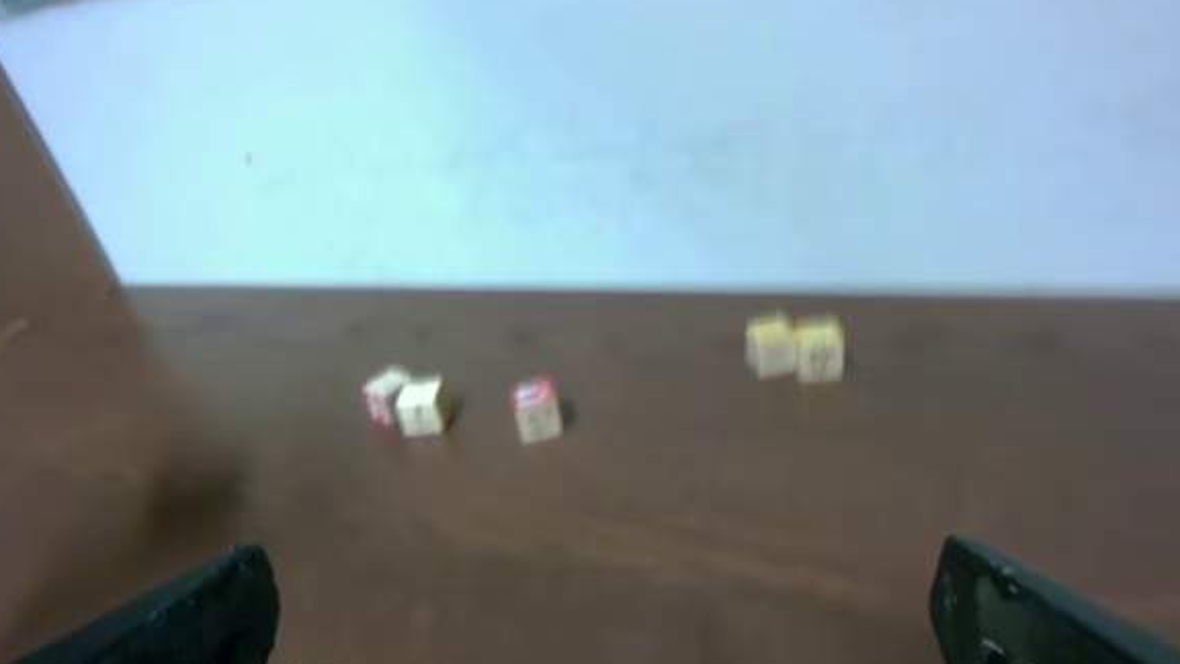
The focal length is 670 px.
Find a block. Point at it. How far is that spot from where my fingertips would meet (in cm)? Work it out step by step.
Where the fingertips would meet: pixel (588, 598), depth: about 9.5 cm
Block: pixel (539, 419), depth: about 46.8 cm
Ahead = object depth - fingertip depth = 46.8 - 9.5 = 37.3 cm
Right of the fingertips: about -3.5 cm
Down from the fingertips: about 1.1 cm
Distance = sqrt(ahead^2 + right^2 + down^2) = sqrt(37.3^2 + (-3.5)^2 + 1.1^2) = 37.5 cm
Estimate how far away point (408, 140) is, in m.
0.665
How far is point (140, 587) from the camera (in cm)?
40.7
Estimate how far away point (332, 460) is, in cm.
49.3
